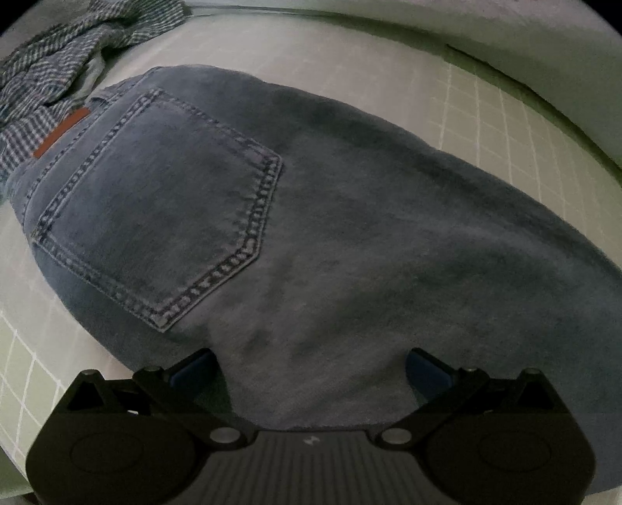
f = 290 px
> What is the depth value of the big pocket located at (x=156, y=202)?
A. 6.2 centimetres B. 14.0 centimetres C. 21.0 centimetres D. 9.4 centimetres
B.
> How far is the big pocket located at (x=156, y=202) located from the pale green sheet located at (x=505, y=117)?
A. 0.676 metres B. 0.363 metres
B.
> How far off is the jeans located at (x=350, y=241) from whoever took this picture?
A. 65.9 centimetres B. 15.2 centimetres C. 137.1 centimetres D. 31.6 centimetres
B.
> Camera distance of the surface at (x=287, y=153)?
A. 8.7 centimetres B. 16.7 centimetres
B.
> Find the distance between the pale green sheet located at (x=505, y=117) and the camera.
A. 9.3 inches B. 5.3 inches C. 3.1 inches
A.
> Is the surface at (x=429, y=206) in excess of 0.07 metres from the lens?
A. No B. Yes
B.
